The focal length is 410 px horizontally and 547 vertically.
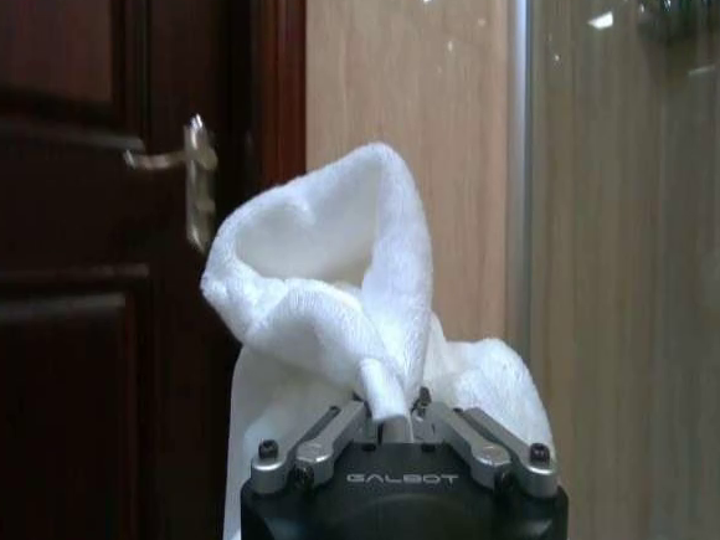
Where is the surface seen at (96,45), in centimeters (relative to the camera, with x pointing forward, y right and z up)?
(55.5, -35.8, 22.9)

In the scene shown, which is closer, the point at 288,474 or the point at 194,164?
the point at 288,474

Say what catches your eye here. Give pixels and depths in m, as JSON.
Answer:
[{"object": "towel", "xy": [338, 296], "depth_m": 0.206}]

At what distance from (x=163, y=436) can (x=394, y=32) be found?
2.013 ft

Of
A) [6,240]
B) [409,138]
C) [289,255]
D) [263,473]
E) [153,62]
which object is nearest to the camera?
[263,473]

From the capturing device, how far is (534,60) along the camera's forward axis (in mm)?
858

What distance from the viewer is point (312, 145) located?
0.625 meters

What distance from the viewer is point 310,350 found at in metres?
0.205

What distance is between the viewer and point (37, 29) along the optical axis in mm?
523

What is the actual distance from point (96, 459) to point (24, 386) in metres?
0.115

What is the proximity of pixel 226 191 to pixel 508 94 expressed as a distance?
60.4 cm

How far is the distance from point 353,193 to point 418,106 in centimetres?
55.2

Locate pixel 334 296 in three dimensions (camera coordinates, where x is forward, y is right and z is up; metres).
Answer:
(0.206, -0.013, -0.010)

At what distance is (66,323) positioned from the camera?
0.551m

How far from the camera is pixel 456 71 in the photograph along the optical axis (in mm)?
784

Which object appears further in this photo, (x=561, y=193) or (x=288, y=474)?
(x=561, y=193)

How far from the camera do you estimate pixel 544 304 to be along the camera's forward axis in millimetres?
856

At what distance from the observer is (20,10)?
51.4 centimetres
